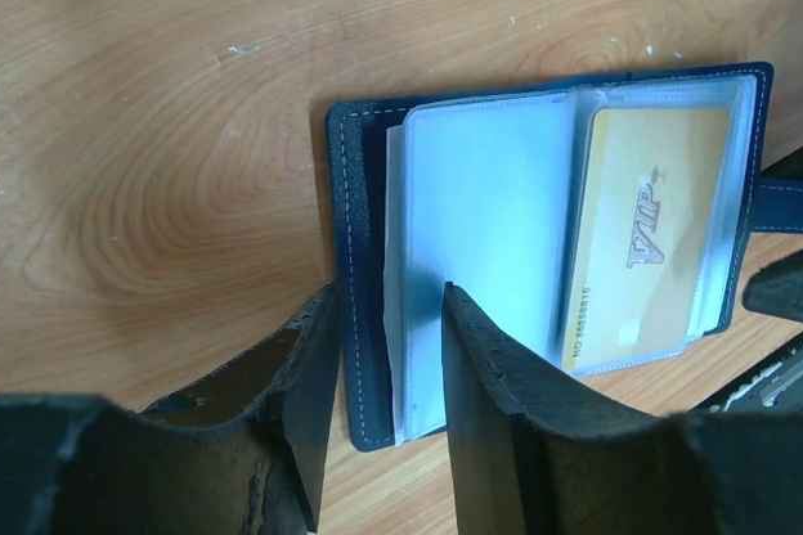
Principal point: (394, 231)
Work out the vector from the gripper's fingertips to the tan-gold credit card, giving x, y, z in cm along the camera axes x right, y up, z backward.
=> 8.0, 4.3, -1.8
